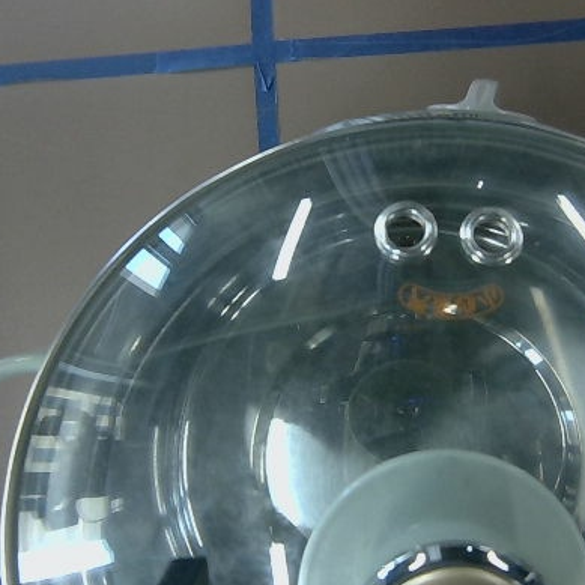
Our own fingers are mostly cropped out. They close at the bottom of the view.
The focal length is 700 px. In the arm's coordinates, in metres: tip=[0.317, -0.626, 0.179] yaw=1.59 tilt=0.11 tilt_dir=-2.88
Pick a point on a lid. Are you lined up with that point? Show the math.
Lid: at (412, 230)
Spot straight below the gripper: (417, 566)
Gap right in the picture ≈ 0.003 m
Gap up in the picture ≈ 0.084 m
Picture right, in the arm's axes = (cos(yaw), sin(yaw)) = (cos(1.59), sin(1.59)) = (-0.019, 1.000)
Picture up, in the arm's axes = (-sin(yaw), cos(yaw)) = (-1.000, -0.019)
Move = gap right × picture right + gap up × picture up = 0.003 × (-0.019, 1.000) + 0.084 × (-1.000, -0.019) = (-0.084, 0.001) m
Target = tip + move = (0.317, -0.626) + (-0.084, 0.001) = (0.233, -0.625) m
Length of the move = √((-0.084)² + 0.001²) = 0.084 m
Lined up (within 0.02 m)? 0.084 ≥ 0.02, so no
